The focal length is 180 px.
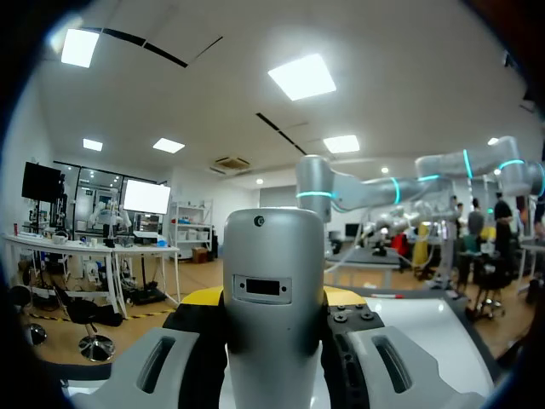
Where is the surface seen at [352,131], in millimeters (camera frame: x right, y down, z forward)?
(1288, -1360, 2692)

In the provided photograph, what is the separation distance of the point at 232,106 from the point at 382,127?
93.41 inches

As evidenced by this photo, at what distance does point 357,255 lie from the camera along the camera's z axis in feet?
5.888

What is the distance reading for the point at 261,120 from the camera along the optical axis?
2.567 meters

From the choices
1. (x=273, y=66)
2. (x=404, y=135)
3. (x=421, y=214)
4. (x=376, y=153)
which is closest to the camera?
(x=421, y=214)

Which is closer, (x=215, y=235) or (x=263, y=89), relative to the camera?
(x=263, y=89)

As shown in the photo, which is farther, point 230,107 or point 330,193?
point 230,107

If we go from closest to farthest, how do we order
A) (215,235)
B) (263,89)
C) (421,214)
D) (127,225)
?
(421,214)
(263,89)
(127,225)
(215,235)

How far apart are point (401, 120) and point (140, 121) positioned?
4.210 metres

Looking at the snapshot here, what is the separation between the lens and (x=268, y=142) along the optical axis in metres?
3.324

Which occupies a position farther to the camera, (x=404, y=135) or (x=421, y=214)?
(x=404, y=135)

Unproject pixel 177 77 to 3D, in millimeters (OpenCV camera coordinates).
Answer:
(-1165, -1560, 1440)

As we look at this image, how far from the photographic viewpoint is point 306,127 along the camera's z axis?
107.64 inches

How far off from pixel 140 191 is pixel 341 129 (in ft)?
10.169

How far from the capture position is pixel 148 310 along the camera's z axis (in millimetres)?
1424

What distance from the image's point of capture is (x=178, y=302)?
68.07 inches

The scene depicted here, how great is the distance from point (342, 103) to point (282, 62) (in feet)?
3.395

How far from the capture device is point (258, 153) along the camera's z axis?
12.587ft

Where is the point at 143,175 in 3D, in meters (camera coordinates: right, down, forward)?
(-3.977, -1.046, 4.236)

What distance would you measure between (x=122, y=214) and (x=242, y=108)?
2.480 meters

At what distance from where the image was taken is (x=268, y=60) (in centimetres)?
138.7

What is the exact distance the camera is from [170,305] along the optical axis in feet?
5.647

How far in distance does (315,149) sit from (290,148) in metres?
0.515
